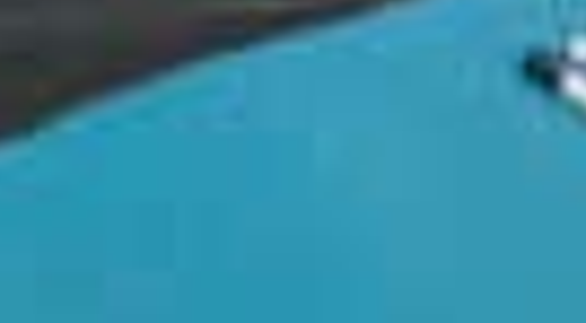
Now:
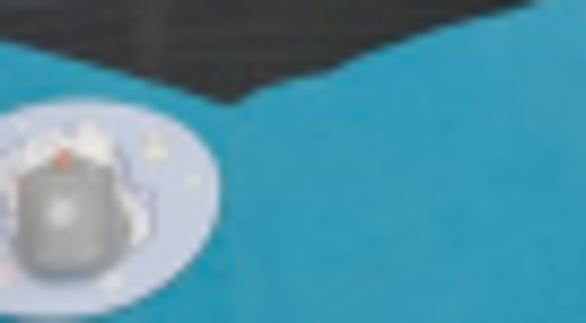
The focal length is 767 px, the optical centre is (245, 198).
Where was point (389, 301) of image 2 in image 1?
out of view
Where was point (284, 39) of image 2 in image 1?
[67, 96]
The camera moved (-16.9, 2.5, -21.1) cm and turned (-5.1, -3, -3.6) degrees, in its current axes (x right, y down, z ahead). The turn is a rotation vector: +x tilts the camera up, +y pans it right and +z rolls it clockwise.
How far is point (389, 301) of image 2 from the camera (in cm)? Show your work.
Same point in image 1: out of view, so can't triangulate
Estimated depth ≈ 43.6 cm
